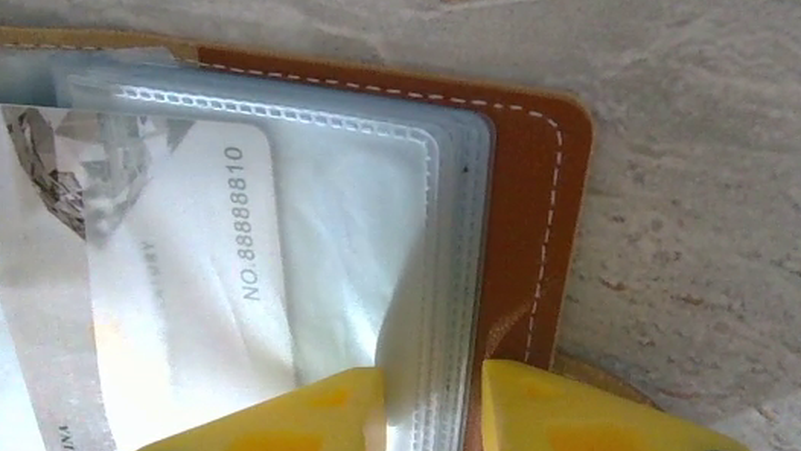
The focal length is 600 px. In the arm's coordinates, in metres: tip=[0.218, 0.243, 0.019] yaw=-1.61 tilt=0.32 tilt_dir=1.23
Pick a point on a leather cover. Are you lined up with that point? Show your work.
Leather cover: pixel (542, 128)
Where the gripper would land: (435, 392)
Gap right in the image ≈ 0.014 m
Gap up in the image ≈ 0.043 m
Image right, in the arm's axes = (cos(yaw), sin(yaw)) = (cos(-1.61), sin(-1.61)) = (-0.039, -0.999)
Image up, in the arm's axes = (-sin(yaw), cos(yaw)) = (0.999, -0.039)
Move = gap right · image right + gap up · image up = 0.014 · (-0.039, -0.999) + 0.043 · (0.999, -0.039) = (0.042, -0.016) m
New position = tip + move = (0.218, 0.243) + (0.042, -0.016) = (0.260, 0.227) m
Distance to move = √(0.042² + (-0.016)²) = 0.045 m
Lined up (within 0.02 m)? 0.045 ≥ 0.02, so no
